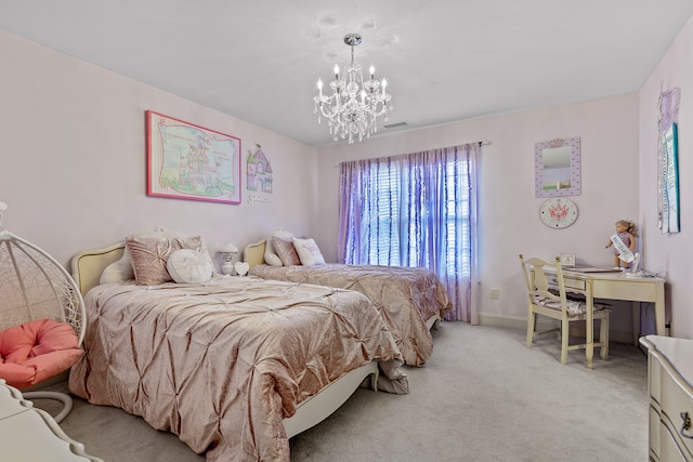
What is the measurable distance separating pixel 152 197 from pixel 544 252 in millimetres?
4018

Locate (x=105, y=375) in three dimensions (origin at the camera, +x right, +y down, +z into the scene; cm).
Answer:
(-152, 91, 211)

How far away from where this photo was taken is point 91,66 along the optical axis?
265 cm

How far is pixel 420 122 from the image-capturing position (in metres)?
4.12

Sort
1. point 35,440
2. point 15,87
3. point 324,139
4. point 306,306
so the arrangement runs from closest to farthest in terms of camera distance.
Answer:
point 35,440, point 306,306, point 15,87, point 324,139

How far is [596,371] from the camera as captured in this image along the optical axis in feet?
8.59

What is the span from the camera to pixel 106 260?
2.69 metres

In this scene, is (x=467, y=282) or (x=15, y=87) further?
(x=467, y=282)

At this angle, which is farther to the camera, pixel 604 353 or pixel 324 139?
pixel 324 139

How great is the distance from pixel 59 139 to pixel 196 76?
1.13m

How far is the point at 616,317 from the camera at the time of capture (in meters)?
3.32

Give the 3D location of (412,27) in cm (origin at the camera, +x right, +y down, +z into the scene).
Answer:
(42, -132, 217)

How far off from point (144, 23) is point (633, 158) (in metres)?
4.26

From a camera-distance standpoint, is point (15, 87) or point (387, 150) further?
point (387, 150)

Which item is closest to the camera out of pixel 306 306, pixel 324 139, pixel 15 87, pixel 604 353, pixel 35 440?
pixel 35 440

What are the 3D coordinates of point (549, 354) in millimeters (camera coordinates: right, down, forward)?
(1806, 1098, 2980)

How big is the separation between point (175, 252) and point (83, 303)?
2.25ft

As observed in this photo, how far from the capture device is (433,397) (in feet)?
7.32

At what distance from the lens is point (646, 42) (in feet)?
7.76

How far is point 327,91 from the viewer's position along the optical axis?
3.13 meters

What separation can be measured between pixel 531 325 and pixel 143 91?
163 inches

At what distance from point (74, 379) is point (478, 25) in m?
3.54

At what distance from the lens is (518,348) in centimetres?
313
